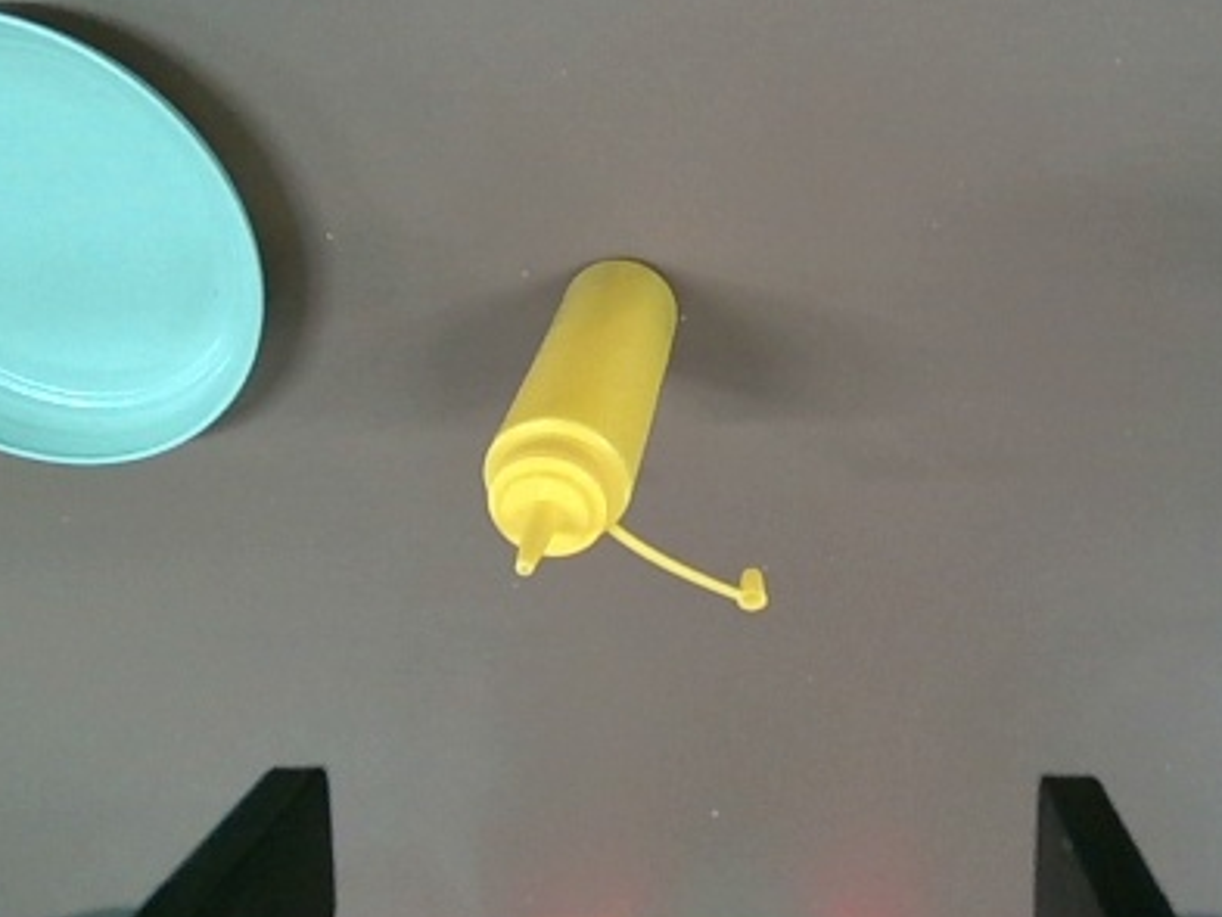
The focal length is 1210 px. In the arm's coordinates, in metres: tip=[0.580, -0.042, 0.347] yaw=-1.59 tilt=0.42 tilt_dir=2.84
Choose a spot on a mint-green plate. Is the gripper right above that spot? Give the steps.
Mint-green plate: at (10, 234)
Spot straight below the gripper: (842, 110)
Gap right in the picture ~ -0.324 m
Gap up in the picture ~ -0.053 m
Picture right, in the arm's axes = (cos(yaw), sin(yaw)) = (cos(-1.59), sin(-1.59)) = (-0.019, -1.000)
Picture up, in the arm's axes = (-sin(yaw), cos(yaw)) = (1.000, -0.019)
Move = gap right * picture right + gap up * picture up = -0.324 * (-0.019, -1.000) + (-0.053) * (1.000, -0.019) = (-0.047, 0.325) m
Target = tip + move = (0.580, -0.042) + (-0.047, 0.325) = (0.533, 0.283) m
Distance to move = sqrt((-0.047)**2 + 0.325**2) = 0.328 m
Lined up (within 0.02 m)? 0.328 >= 0.02, so no
